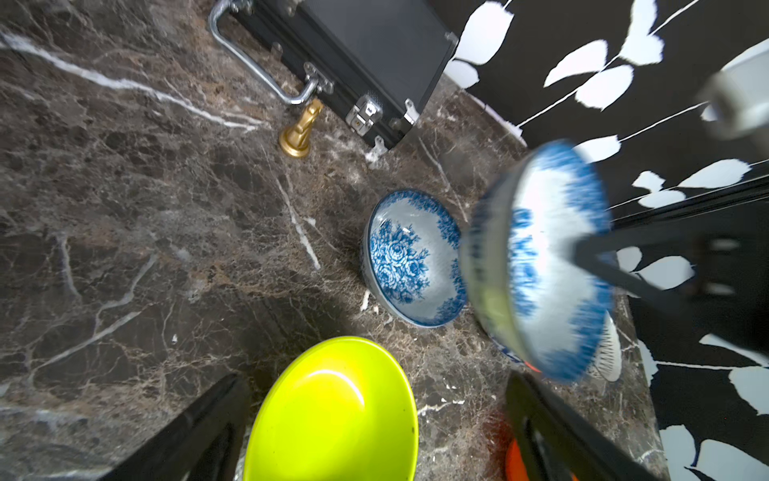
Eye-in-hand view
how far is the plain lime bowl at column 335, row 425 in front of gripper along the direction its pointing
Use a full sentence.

Ignoring sideways offset, the plain lime bowl at column 335, row 425 is ahead of the fingertips along the gripper's pointing direction by 5.7 centimeters.

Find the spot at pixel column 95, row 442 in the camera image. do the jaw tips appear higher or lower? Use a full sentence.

The jaw tips are higher in the camera image.

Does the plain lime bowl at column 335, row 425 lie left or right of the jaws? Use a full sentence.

Relative to the end effector, the plain lime bowl at column 335, row 425 falls on the left.

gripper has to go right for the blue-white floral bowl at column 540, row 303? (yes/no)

yes

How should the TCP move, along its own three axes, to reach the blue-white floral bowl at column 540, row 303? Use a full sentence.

Using the gripper's own axes, the move from the fingertips to the blue-white floral bowl at column 540, row 303 is 11.0 centimeters to the right, 3.3 centimeters down and 8.0 centimeters forward.

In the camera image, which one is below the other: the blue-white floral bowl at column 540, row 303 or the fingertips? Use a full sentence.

The fingertips appear below the blue-white floral bowl at column 540, row 303 in the camera image.

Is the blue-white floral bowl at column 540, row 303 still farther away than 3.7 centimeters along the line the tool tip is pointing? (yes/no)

yes

